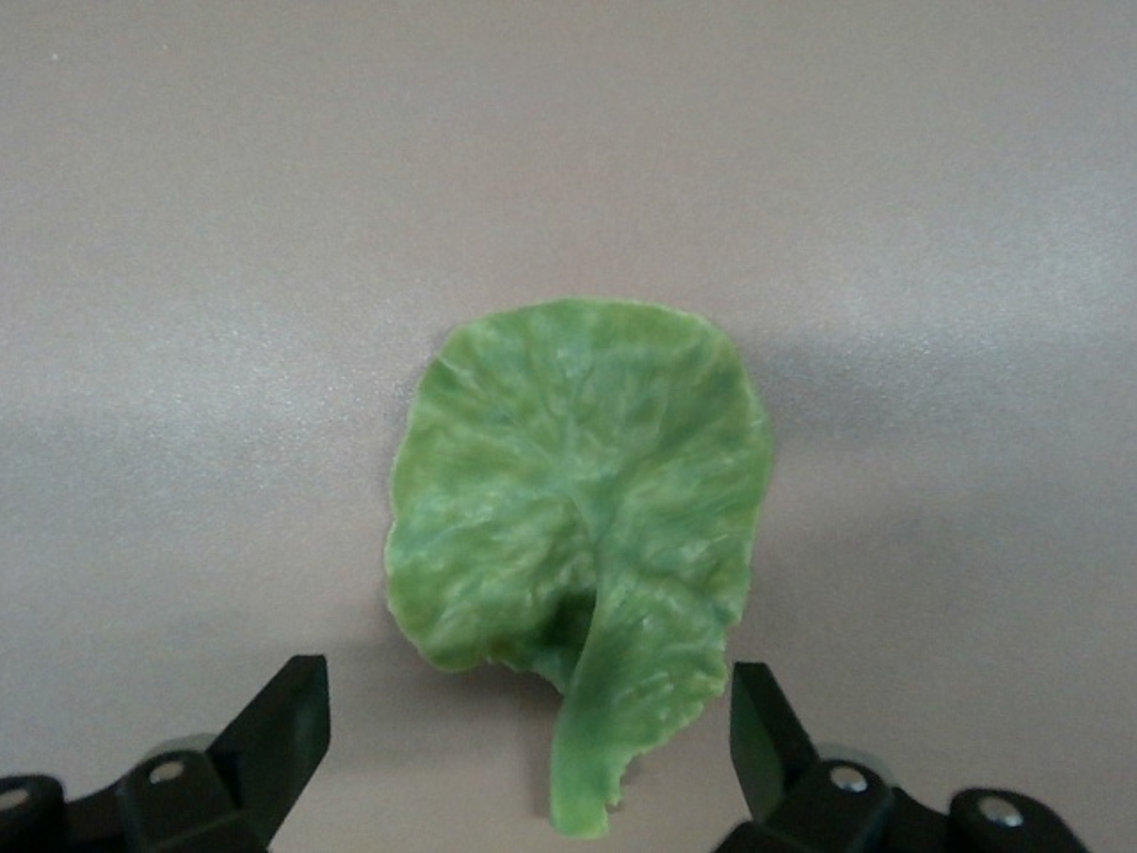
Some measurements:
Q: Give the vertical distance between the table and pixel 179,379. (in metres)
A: About 0.000m
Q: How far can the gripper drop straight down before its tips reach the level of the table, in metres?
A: About 0.036m
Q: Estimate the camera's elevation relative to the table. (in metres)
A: About 0.197m
